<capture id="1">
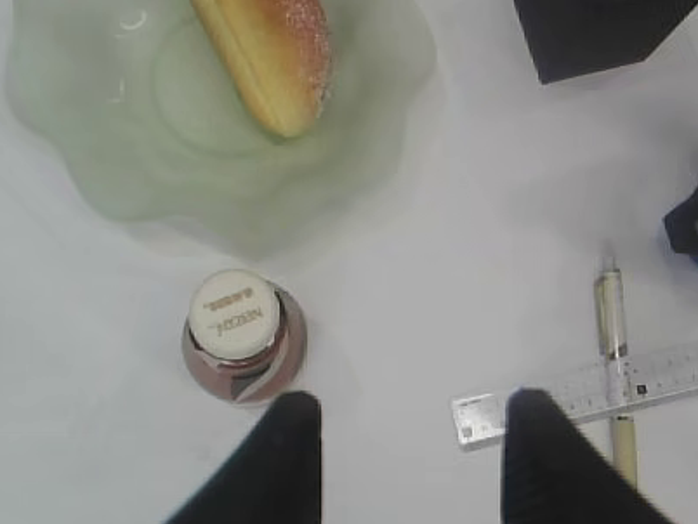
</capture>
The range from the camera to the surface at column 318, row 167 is 48.2 cm.
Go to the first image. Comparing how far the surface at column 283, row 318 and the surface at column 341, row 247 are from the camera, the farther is the surface at column 341, row 247.
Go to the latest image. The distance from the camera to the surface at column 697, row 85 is 52.2 cm.
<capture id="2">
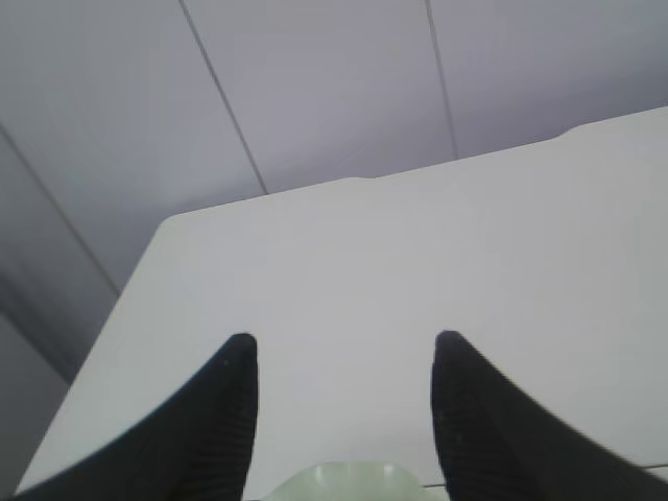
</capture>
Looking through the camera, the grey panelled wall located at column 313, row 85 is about 95.5 cm away.
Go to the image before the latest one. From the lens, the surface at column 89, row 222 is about 48.2 cm away.
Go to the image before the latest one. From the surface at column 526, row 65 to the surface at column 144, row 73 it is 22.8 cm.
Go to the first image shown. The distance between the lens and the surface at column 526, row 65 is 51.8 cm.
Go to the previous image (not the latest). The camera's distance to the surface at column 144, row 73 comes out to 49.6 cm.
